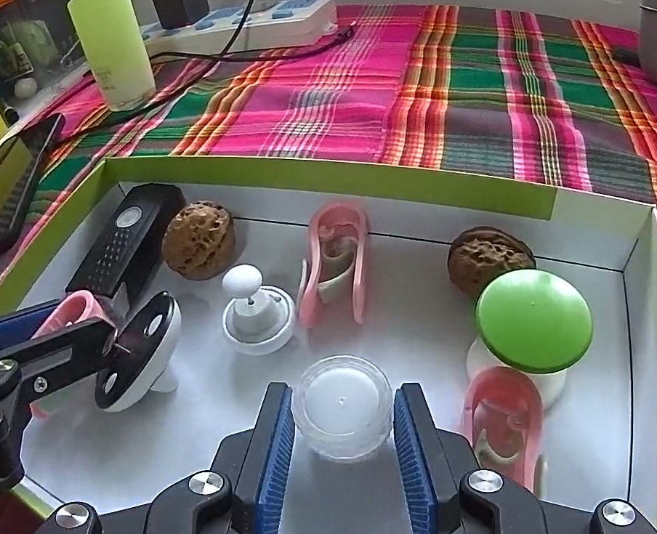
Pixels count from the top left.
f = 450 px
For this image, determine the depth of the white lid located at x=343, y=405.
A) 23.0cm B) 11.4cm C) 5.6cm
B
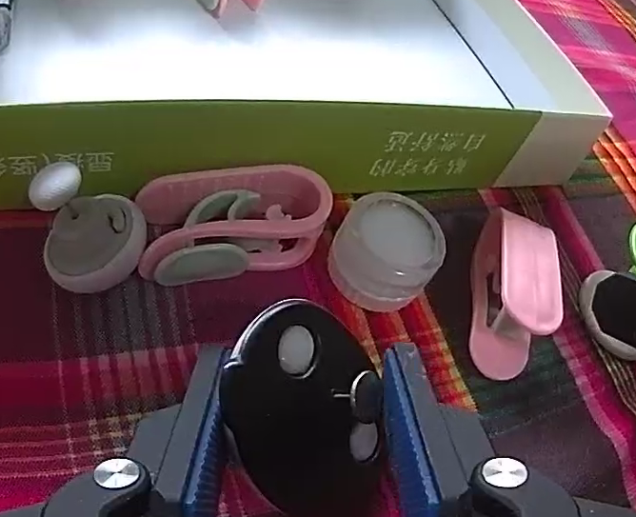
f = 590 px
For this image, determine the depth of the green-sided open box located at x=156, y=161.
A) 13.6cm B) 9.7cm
A
